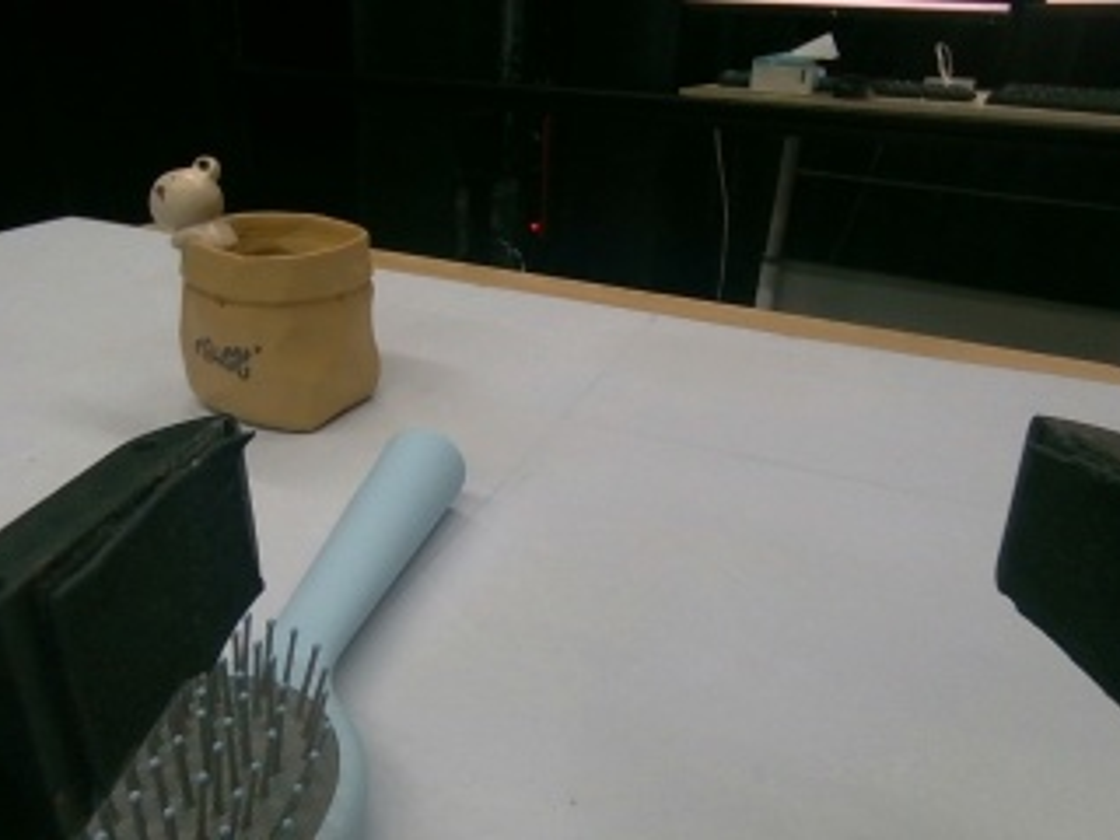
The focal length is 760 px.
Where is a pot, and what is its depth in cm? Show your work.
Location: (278, 323)
Endpoints: (179, 329), (371, 316)
Size in pixels = sqrt((371 - 179)^2 + (329 - 316)^2) = 192 px
Physical size ≈ 7.8 cm
Distance from the camera = focal length * physical size / size in pixels = 760 * 7.8 / 192 = 30.9 cm
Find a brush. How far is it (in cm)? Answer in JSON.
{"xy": [351, 579], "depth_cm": 20.9}
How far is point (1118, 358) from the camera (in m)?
1.417
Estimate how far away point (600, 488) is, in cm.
28.6
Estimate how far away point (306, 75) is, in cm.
133.0
